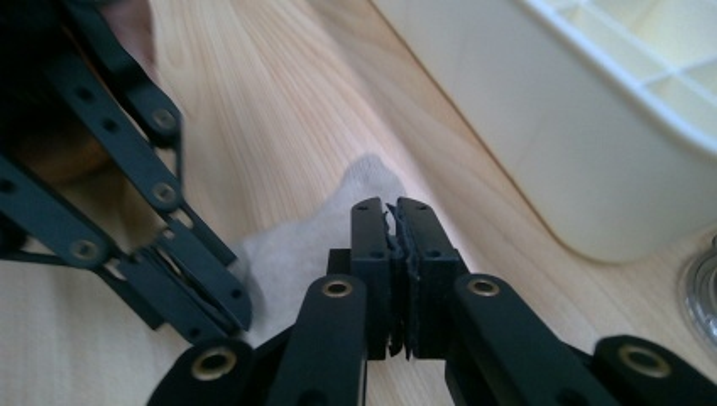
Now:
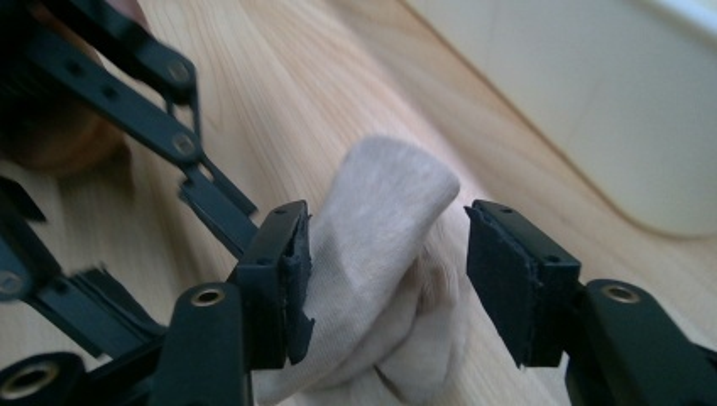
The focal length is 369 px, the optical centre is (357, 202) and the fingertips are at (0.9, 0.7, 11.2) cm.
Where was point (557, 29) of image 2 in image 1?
[512, 69]
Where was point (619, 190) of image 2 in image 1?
[555, 216]
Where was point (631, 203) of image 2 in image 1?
[564, 229]
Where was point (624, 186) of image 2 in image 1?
[559, 213]
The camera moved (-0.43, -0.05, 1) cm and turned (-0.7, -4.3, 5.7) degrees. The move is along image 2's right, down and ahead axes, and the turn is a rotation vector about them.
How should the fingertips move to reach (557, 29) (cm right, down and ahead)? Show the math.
Match in image 1: (512, 69)
Lens distortion: small
Corrected for the turn = (512, 69) rotated by (0.7, 4.3, -5.7) degrees = (532, 42)
Disparity in x = 532 - 557 = -25 px
Pixels from centre = 532 - 357 = 175 px
Depth = (focal length · move right - pixels from centre · move ahead) / disparity = (369 · (-0.43) - 175 · 1) / (-25) = (-158.67 - 175) / (-25) = -333.67 / (-25) = 13.3 cm
Right of the camera = (x - centre x) · depth / focal length = (557 - 357) · 13.3 / 369 = 7.2 cm
Down from the camera = (y - centre y) · depth / focal length = (29 - 202) · 13.3 / 369 = -6.2 cm
Offset = (right, down, depth) - fingertips = (7.2, -6.2, 13.3) - (0.9, 0.7, 11.2) = (6.3, -6.9, 2.1) cm
Between the fingers? no
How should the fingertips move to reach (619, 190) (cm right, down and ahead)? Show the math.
Match in image 1: (555, 216)
Lens distortion: small
Corrected for the turn = (555, 216) rotated by (0.7, 4.3, -5.7) degrees = (592, 190)
Disparity in x = 592 - 619 = -27 px
Pixels from centre = 592 - 357 = 235 px
Depth = (focal length · move right - pixels from centre · move ahead) / disparity = (369 · (-0.43) - 235 · 1) / (-27) = (-158.67 - 235) / (-27) = -393.67 / (-27) = 14.6 cm
Right of the camera = (x - centre x) · depth / focal length = (619 - 357) · 14.6 / 369 = 10.4 cm
Down from the camera = (y - centre y) · depth / focal length = (190 - 202) · 14.6 / 369 = -0.5 cm
Offset = (right, down, depth) - fingertips = (10.4, -0.5, 14.6) - (0.9, 0.7, 11.2) = (9.5, -1.2, 3.4) cm
Between the fingers? no
